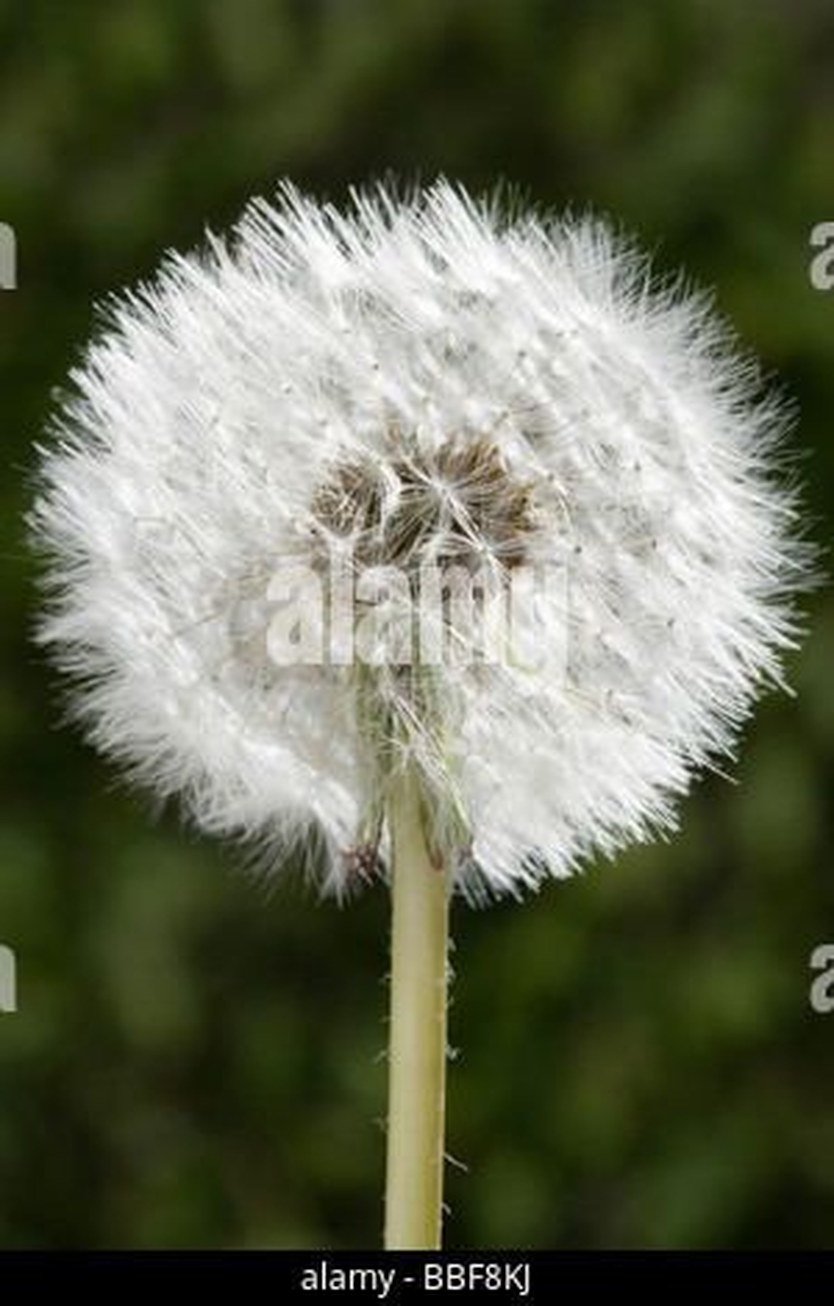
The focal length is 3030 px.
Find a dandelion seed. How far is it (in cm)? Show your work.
Pixel: (418, 476)
Edge pixels: (43, 484), (802, 584)
Size in pixels = √((802 - 43)² + (584 - 484)²) = 766 px
Actual size ≈ 5.1 cm
Distance from the camera = focal length · actual size / size in pixels = 3030 · 5.1 / 766 = 20.2 cm
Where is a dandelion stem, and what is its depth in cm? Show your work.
Pixel: (415, 1035)
Edge pixels: (404, 779), (415, 1246)
Size in pixels = √((415 - 404)² + (1246 - 779)²) = 467 px
Actual size ≈ 2.8 cm
Distance from the camera = focal length · actual size / size in pixels = 3030 · 2.8 / 467 = 18.2 cm
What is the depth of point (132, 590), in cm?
20.3
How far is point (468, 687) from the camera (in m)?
0.196
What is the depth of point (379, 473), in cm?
19.6
